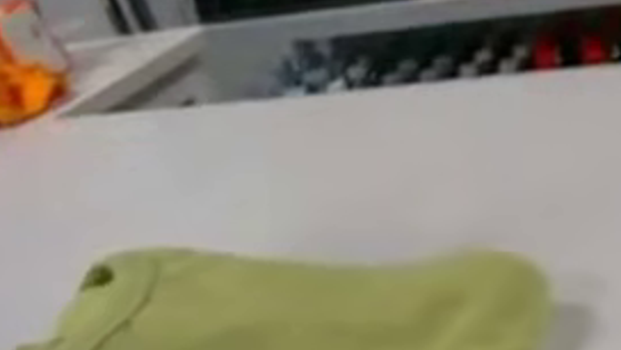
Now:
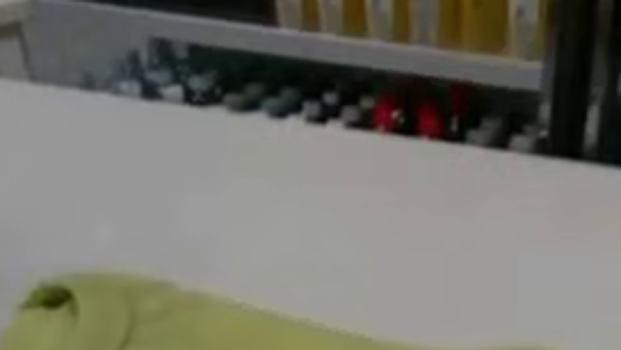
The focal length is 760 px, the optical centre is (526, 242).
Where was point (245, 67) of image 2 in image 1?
[391, 46]
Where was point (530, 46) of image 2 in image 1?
out of view
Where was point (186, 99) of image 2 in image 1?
[345, 90]
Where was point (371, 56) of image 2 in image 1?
[521, 2]
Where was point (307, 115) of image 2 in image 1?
[462, 78]
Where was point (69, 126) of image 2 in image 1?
[306, 132]
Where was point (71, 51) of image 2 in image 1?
[235, 72]
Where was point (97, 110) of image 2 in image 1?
[322, 111]
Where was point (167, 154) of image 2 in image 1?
[409, 136]
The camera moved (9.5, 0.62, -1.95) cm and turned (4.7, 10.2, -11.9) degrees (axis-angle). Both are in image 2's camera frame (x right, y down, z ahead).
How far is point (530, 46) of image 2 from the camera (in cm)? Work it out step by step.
Same point in image 1: out of view, so can't triangulate
Depth by eye ~ 105.7 cm
